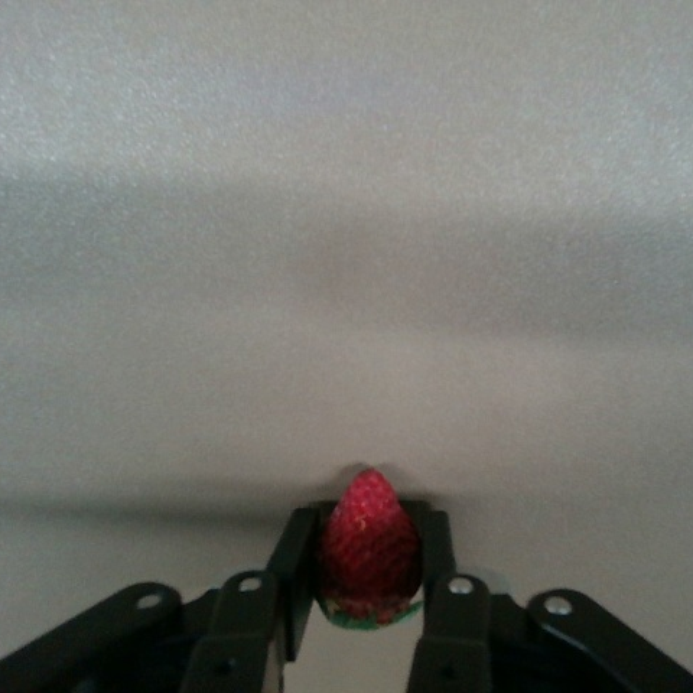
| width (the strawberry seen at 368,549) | 2.7 cm |
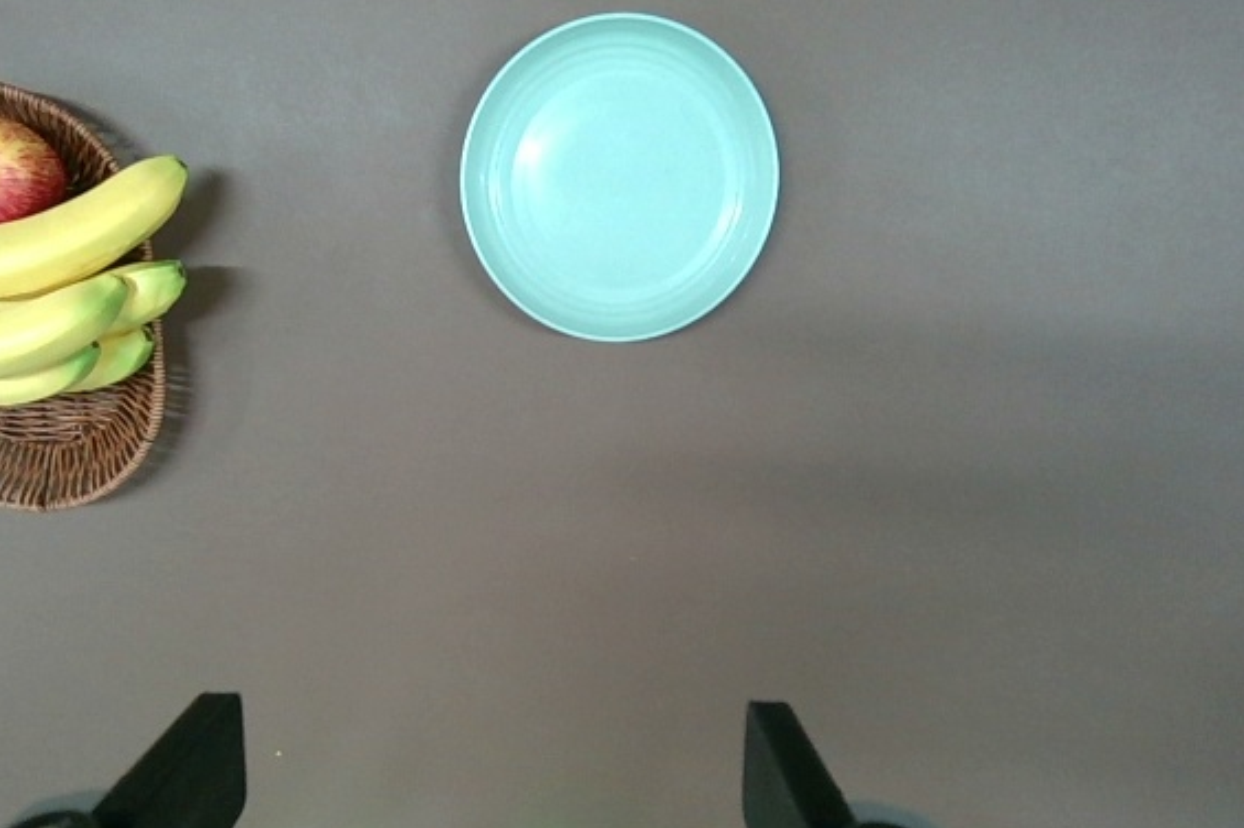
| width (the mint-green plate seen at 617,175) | 19.9 cm |
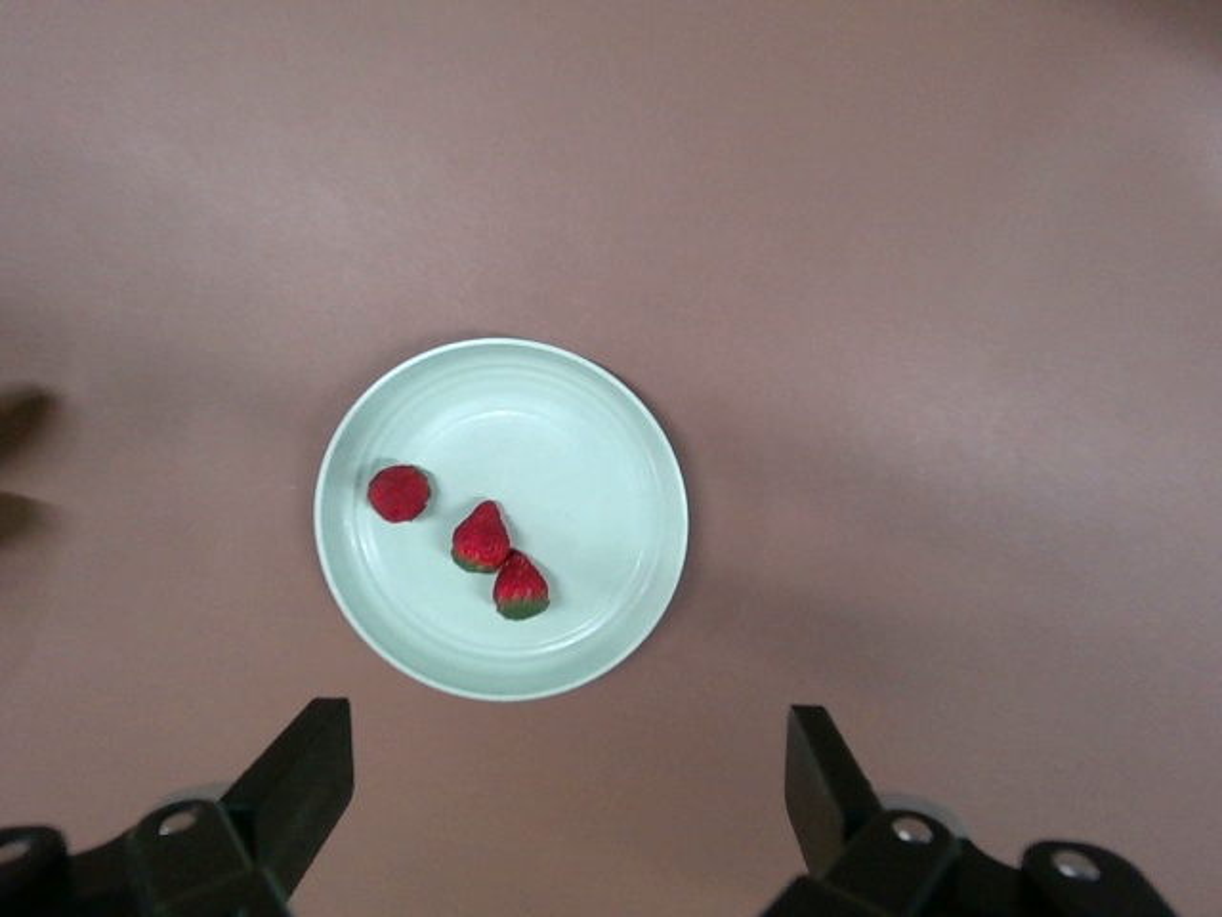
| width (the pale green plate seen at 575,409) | 19.9 cm |
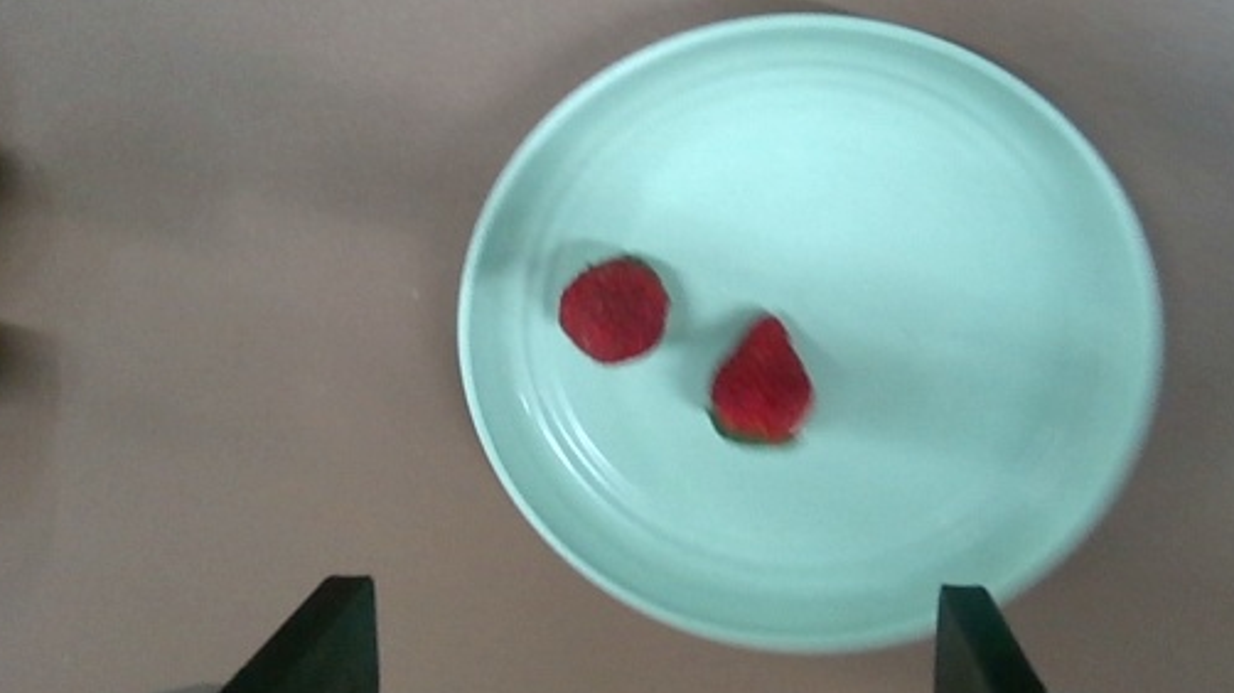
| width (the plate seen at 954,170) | 19.8 cm |
